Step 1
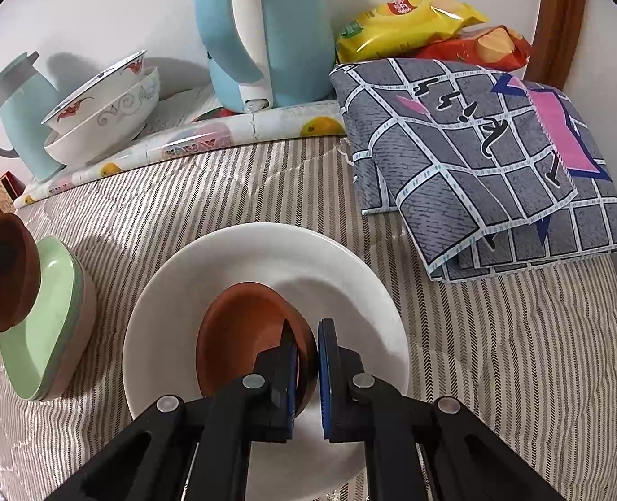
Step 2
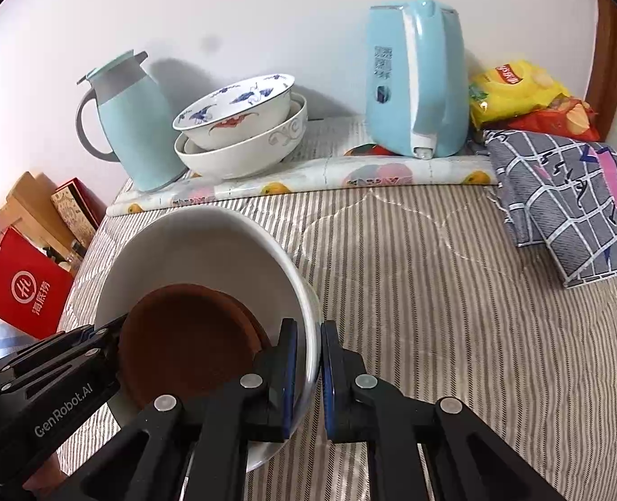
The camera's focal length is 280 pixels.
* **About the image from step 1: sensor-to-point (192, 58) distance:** 0.321 metres.
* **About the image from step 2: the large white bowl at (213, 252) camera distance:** 0.139 metres.
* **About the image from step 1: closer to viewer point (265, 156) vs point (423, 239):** Point (423, 239).
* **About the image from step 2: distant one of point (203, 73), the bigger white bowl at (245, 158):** Point (203, 73).
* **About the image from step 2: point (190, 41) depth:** 0.326 metres.
